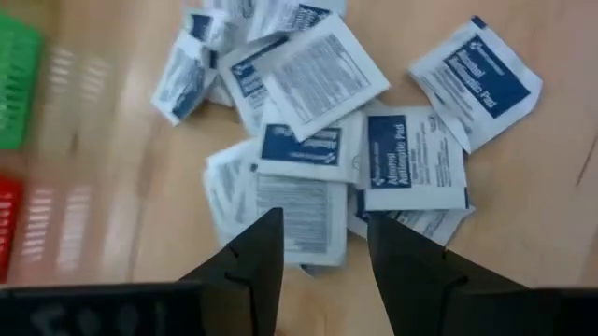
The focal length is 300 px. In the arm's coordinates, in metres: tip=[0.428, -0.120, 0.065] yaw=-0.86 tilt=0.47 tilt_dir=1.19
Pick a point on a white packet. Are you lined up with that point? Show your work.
White packet: pixel (480, 85)
Spot straight below the gripper: (340, 215)
Error right in the image ~ 0.064 m
Error up in the image ~ 0.059 m
Image right, in the arm's axes = (cos(yaw), sin(yaw)) = (cos(-0.86), sin(-0.86)) = (0.652, -0.758)
Image up, in the arm's axes = (-sin(yaw), cos(yaw)) = (0.758, 0.652)
Move = error right * image right + error up * image up = 0.064 * (0.652, -0.758) + 0.059 * (0.758, 0.652) = (0.086, -0.010) m
New position = tip + move = (0.428, -0.120) + (0.086, -0.010) = (0.514, -0.130) m
Length of the move = sqrt(0.086**2 + (-0.010)**2) = 0.087 m
Lined up (within 0.02 m)? 0.087 >= 0.02, so no
